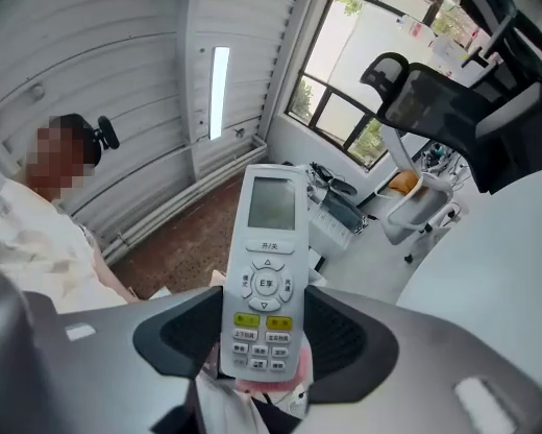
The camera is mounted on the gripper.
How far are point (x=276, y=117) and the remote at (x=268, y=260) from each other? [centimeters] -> 360.6
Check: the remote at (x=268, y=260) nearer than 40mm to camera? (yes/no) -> No
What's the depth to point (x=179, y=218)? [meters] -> 2.471
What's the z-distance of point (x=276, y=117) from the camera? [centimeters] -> 299.4
